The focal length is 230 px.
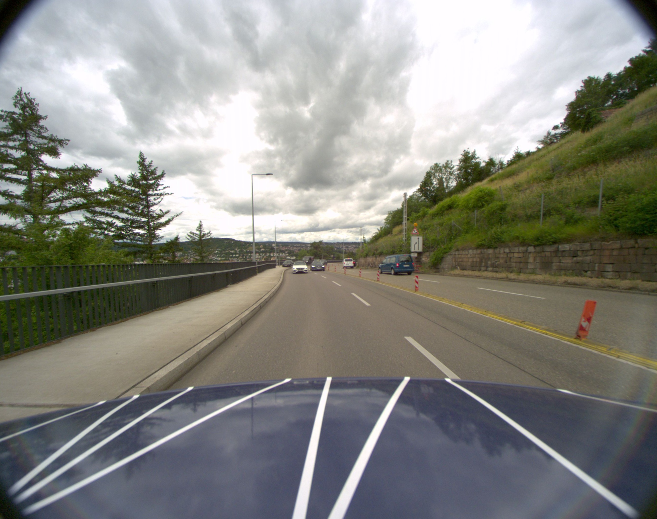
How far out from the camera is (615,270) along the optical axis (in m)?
8.62

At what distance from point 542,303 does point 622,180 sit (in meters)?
7.90

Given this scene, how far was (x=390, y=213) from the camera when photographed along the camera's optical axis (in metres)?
50.6

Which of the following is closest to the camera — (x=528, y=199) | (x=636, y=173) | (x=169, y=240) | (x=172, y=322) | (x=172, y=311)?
(x=172, y=322)

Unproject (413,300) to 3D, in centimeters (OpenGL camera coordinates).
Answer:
(329, -152, -912)

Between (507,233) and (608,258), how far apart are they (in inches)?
211

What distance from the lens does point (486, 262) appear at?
14870 millimetres

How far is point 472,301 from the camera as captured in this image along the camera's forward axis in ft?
28.0

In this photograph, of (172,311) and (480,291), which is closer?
(172,311)

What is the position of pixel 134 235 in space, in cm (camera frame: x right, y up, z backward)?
(-1465, 199, -1729)

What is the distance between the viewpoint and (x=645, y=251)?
25.6ft

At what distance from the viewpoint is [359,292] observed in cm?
1187

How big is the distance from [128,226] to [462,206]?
28.9 meters

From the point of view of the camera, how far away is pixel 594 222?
1000cm

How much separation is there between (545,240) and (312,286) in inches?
486

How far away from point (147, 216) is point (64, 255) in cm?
1430

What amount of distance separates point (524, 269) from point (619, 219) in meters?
4.05

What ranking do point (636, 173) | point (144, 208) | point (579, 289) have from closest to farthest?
point (579, 289) → point (636, 173) → point (144, 208)

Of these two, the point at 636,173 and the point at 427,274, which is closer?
the point at 636,173

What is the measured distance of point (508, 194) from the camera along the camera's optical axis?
20488mm

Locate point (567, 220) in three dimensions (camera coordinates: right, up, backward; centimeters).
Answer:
(1135, 201, -1103)

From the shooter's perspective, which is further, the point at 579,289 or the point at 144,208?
the point at 144,208

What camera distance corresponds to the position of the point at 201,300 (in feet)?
29.2
